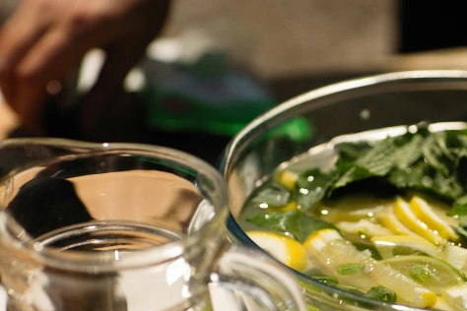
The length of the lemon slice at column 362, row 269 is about 7.6 centimetres.
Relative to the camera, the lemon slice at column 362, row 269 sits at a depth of 66.1 centimetres.
